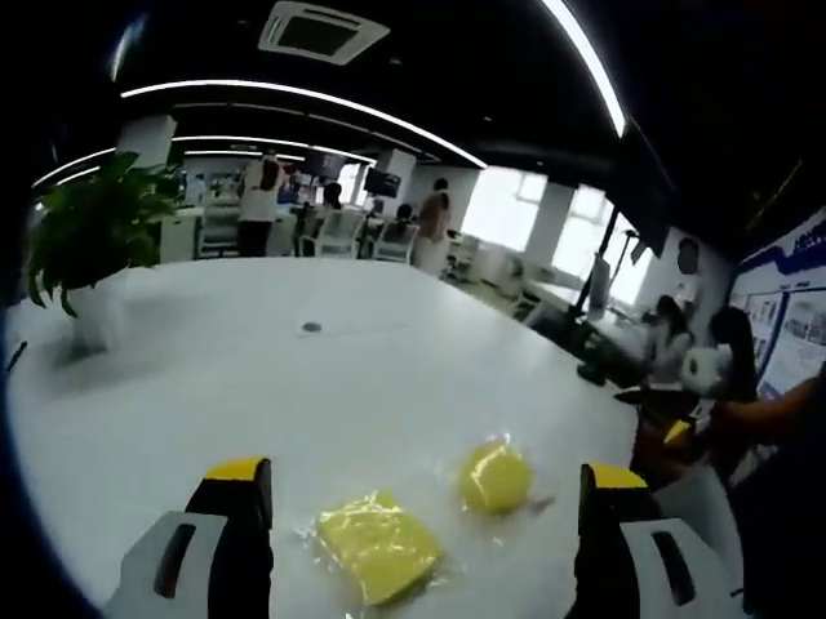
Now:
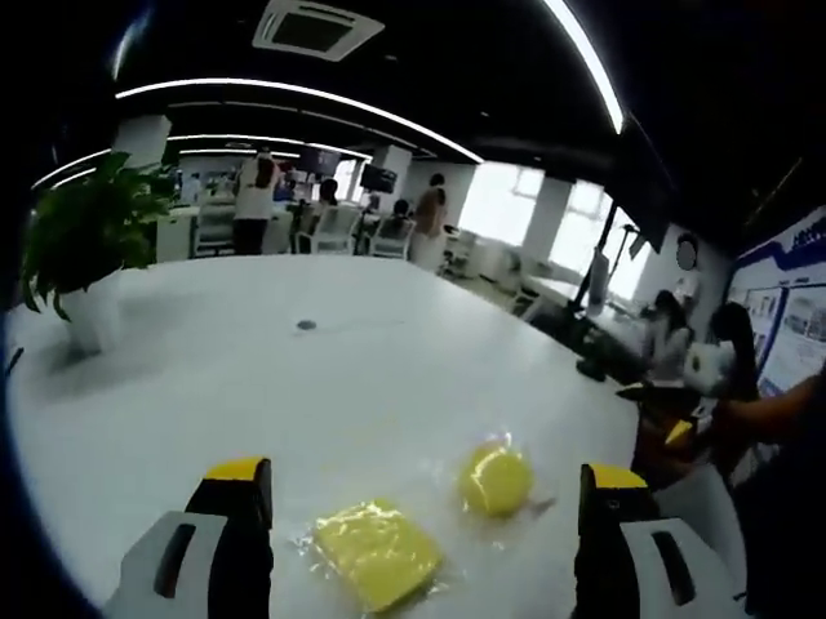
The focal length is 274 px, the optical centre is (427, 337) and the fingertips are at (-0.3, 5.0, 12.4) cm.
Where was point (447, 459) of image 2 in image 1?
[447, 459]
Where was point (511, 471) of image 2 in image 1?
[511, 470]
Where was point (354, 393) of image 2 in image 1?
[357, 394]
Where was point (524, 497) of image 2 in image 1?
[523, 495]
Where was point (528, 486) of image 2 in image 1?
[527, 485]
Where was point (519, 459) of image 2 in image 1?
[519, 459]
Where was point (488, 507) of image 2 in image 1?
[487, 504]
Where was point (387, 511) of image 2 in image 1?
[389, 507]
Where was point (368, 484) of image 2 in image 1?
[369, 480]
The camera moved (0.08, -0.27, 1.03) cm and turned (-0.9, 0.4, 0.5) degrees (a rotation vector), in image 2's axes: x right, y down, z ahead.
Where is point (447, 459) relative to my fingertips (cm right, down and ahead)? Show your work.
In image 1: (447, 459)
Lens distortion: small
Corrected for the turn = (447, 459) rotated by (0.9, -0.4, -0.5) degrees = (446, 454)
Shift in y = 454 - 459 = -5 px, too small to triangulate
Depth by eye ~ 30.7 cm
Right of the camera ~ 2.4 cm
Down from the camera ~ 14.8 cm
Offset = (right, down, depth) - fingertips = (2.4, 14.8, 30.7) - (-0.3, 5.0, 12.4) = (2.7, 9.8, 18.3) cm
Is that point where the fingertips would close? no
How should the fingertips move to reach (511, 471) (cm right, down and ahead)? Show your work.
In image 1: (511, 470)
Lens distortion: too large to triangulate
Depth by eye ~ 25.7 cm
Right of the camera ~ 9.0 cm
Down from the camera ~ 14.3 cm
Offset = (right, down, depth) - fingertips = (9.0, 14.3, 25.7) - (-0.3, 5.0, 12.4) = (9.3, 9.3, 13.3) cm
Is that point where the fingertips would close? no
